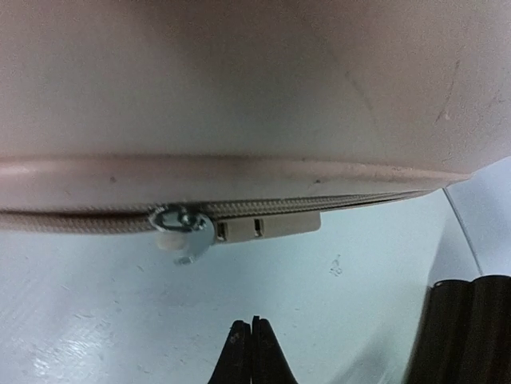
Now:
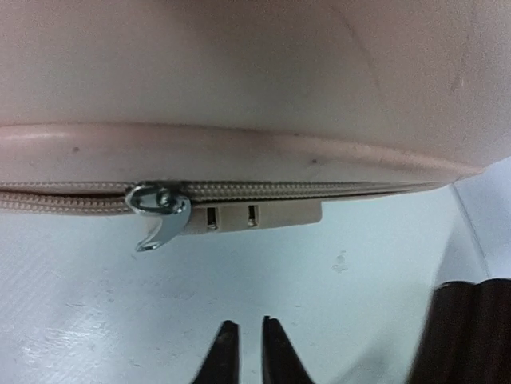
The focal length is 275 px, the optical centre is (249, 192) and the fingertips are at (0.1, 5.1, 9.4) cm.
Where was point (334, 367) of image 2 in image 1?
[335, 367]
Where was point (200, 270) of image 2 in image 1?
[203, 278]
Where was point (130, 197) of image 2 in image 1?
[154, 217]
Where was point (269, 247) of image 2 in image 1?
[267, 254]
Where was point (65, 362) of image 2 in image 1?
[76, 372]
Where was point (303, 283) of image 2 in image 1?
[301, 287]
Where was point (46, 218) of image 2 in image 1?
[61, 235]
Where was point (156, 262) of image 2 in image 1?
[161, 271]
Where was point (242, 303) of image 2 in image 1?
[244, 308]
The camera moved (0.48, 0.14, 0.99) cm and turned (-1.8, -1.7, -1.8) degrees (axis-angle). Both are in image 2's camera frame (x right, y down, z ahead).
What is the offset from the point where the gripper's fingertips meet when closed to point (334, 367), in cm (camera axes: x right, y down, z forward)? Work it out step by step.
Match in image 1: (335, 367)
Lens distortion: too large to triangulate
Depth ≈ 20.7 cm
Right of the camera ≈ 7.7 cm
Down from the camera ≈ 15.8 cm
Offset = (right, down, depth) - fingertips = (7.7, 15.8, 20.7) - (0.1, 5.1, 9.4) = (7.6, 10.7, 11.3) cm
Between the fingers? no
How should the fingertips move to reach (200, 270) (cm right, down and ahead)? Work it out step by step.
Match in image 1: (203, 278)
Lens distortion: small
Corrected for the turn = (203, 278) rotated by (1.8, 1.7, 1.8) degrees = (209, 267)
Disparity in x = 209 - 200 = 9 px, too small to triangulate
Depth ≈ 18.1 cm
Right of the camera ≈ -3.4 cm
Down from the camera ≈ 5.3 cm
Offset = (right, down, depth) - fingertips = (-3.4, 5.3, 18.1) - (0.1, 5.1, 9.4) = (-3.5, 0.2, 8.7) cm
Between the fingers? no
